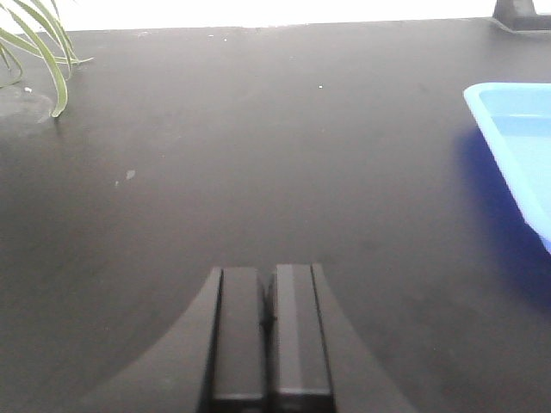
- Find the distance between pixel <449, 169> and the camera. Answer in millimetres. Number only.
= 384
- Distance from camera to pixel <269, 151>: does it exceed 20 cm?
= yes
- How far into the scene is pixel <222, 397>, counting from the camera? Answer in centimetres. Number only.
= 7.5
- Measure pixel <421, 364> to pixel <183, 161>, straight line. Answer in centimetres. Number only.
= 27.6
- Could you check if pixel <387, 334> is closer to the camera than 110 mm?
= no
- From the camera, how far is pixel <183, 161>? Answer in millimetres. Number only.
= 417
